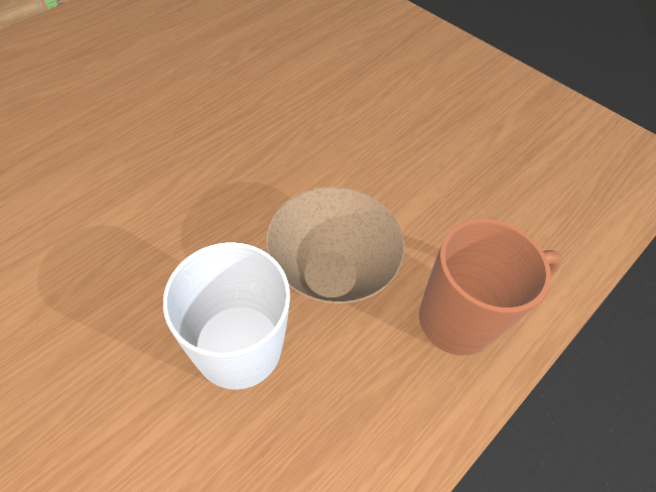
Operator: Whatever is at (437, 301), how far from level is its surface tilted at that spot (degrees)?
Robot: approx. 87°
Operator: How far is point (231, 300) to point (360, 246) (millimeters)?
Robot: approx. 119 mm
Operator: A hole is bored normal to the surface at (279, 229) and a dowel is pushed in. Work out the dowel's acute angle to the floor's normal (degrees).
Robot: approx. 62°
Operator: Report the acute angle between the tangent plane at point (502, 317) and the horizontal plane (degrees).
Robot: approx. 89°
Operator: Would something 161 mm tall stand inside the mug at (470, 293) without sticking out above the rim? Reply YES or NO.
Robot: NO
